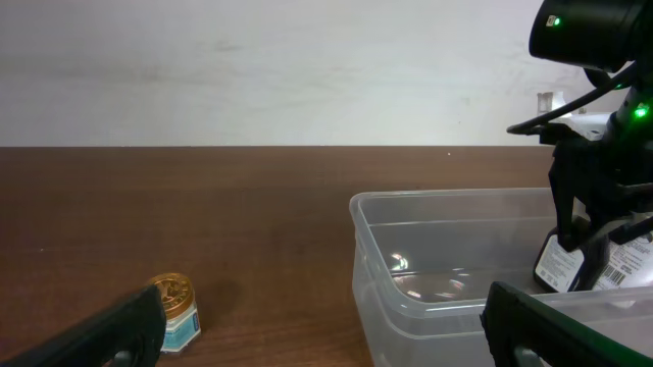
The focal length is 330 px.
**Question:** Would the test x > width / 2 evaluate to true for the container seen at [447, 241]?
**Answer:** yes

**Question:** Camera's-eye view: which sideways move, right or left, would risk hitting the small gold-lidded jar seen at [173, 284]?
**Answer:** left

